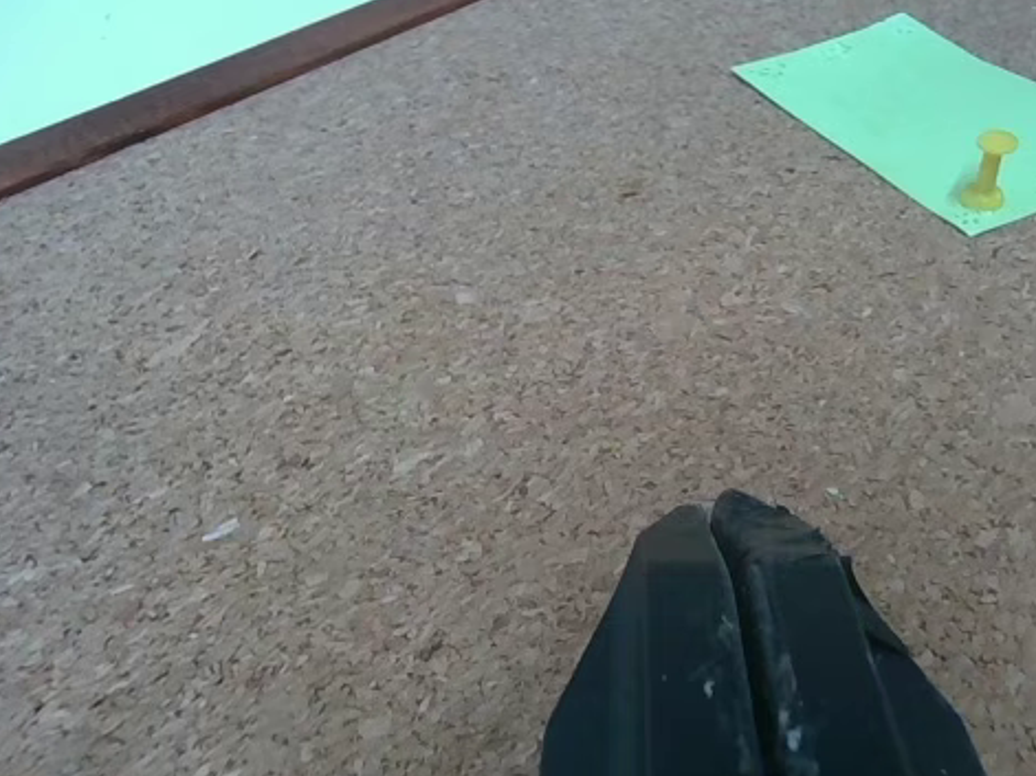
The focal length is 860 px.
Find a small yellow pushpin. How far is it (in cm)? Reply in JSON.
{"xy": [984, 194], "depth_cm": 15.3}
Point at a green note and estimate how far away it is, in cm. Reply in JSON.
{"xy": [891, 91], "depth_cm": 18.0}
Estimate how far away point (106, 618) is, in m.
0.102
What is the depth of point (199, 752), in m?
0.091
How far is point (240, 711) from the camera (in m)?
0.094
